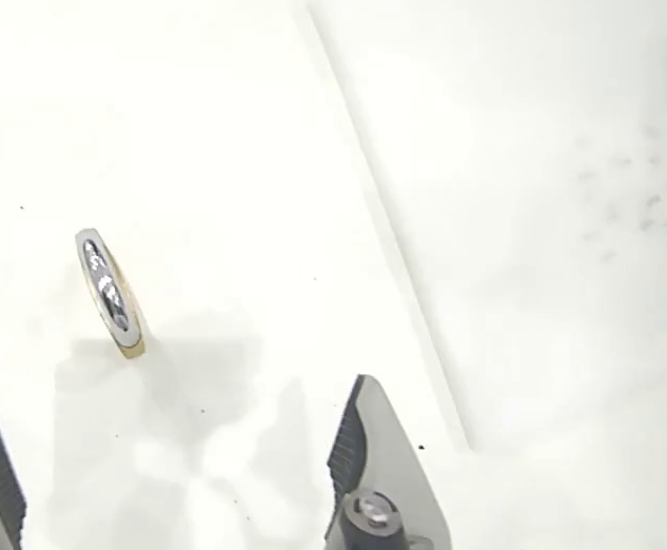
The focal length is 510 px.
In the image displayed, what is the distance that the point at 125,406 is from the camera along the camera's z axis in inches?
7.25

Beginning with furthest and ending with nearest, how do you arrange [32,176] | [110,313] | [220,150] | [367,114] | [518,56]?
[518,56], [367,114], [220,150], [32,176], [110,313]

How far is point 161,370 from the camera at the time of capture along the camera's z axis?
0.627 feet

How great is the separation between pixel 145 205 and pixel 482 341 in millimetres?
151

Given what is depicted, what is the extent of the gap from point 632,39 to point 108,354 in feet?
0.880

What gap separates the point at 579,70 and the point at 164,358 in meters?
0.216

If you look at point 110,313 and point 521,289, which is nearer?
point 110,313

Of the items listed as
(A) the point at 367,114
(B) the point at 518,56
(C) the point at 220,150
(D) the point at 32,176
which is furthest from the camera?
(B) the point at 518,56

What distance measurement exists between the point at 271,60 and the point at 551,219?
13.5cm

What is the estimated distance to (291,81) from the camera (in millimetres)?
224

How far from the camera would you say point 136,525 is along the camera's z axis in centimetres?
17.9

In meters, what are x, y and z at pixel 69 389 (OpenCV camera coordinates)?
(-0.101, 0.042, 0.177)

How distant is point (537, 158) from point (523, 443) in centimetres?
12.1

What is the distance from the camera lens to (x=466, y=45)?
25.0 cm

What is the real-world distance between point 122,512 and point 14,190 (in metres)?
0.137

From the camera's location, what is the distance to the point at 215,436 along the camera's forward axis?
19.5 cm

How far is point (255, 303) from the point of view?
0.681ft

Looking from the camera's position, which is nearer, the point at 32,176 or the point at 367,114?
the point at 32,176

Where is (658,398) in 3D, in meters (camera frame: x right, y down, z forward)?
(0.145, 0.057, 0.264)

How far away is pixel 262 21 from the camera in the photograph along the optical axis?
0.224m

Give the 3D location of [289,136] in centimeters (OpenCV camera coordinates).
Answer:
(-1.8, -5.5, 22.1)

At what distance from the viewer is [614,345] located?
25.7cm
